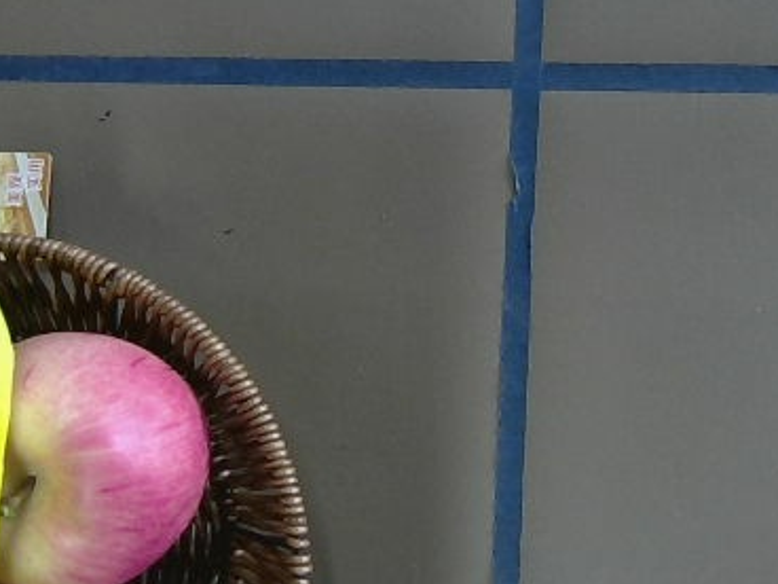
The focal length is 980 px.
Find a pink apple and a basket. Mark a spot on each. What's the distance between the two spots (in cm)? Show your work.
Pink apple: at (108, 439), depth ≈ 28.9 cm
Basket: at (235, 580), depth ≈ 35.5 cm
Gap in the image plane ≈ 6.5 cm
Depth gap = 35.5 - 28.9 = 6.6 cm
Distance = sqrt(gap in the image plane^2 + depth gap^2) = sqrt(6.5^2 + 6.6^2) = 9.3 cm
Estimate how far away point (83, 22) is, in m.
0.373
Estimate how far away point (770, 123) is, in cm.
34.8
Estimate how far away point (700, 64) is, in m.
0.350
